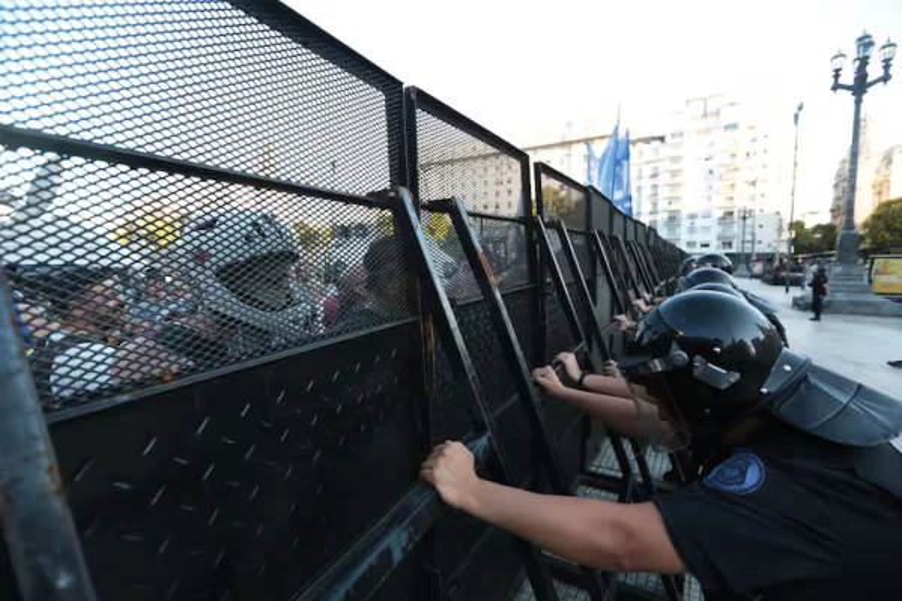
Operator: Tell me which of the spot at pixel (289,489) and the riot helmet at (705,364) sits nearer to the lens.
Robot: The spot at pixel (289,489)
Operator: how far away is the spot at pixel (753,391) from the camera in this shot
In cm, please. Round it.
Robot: 85 centimeters
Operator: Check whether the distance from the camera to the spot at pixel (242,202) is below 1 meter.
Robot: Yes
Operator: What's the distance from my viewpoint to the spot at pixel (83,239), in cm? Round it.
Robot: 51 centimeters
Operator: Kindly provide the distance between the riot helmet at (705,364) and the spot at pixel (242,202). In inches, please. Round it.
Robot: 29 inches
